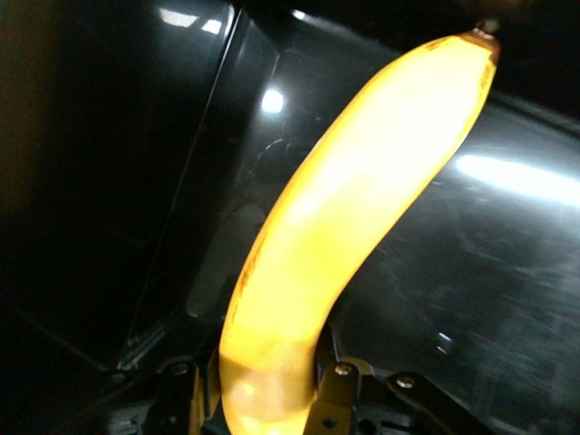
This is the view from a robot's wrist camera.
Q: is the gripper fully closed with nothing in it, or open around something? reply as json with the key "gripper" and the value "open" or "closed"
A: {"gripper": "open"}
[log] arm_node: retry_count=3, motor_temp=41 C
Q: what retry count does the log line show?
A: the log line shows a retry count of 3.
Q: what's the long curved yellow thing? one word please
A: banana
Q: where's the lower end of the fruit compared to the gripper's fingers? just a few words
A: between the gripper's fingers
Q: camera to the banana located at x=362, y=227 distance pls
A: around 11.3 cm
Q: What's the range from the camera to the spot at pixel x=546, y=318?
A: around 15.8 cm
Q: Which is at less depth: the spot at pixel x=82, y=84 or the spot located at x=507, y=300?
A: the spot at pixel x=82, y=84
